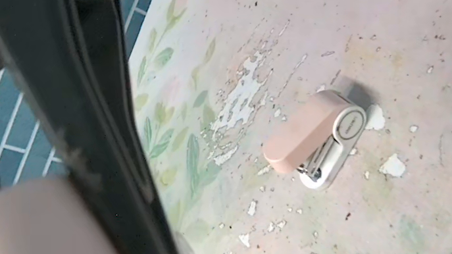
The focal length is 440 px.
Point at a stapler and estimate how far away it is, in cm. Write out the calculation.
Position in the image: (311, 147)
Edge pixels: (292, 172), (341, 95)
Size in pixels = √((341 - 292)² + (172 - 95)²) = 91 px
True size ≈ 5.8 cm
Distance = focal length · true size / size in pixels = 440 · 5.8 / 91 = 28.0 cm
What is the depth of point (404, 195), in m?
0.265
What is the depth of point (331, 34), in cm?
35.8
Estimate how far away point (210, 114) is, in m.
0.469
